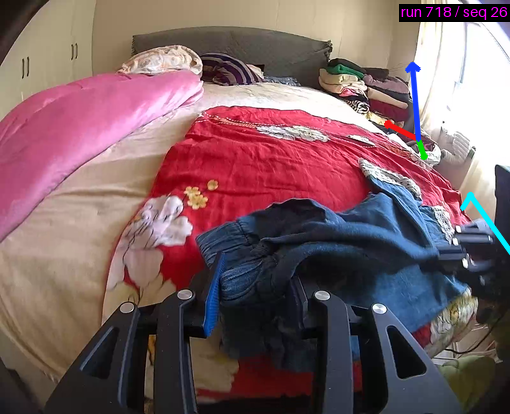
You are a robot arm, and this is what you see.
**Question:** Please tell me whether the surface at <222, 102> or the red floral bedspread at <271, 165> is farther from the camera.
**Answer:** the surface at <222, 102>

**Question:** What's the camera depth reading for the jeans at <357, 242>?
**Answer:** ~11.4 centimetres

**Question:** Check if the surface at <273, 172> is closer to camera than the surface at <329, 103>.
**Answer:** yes

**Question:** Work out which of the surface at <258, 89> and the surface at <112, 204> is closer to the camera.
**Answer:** the surface at <112, 204>

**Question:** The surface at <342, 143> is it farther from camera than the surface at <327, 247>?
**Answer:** yes

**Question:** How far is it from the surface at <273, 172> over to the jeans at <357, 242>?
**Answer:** ~22.6 centimetres

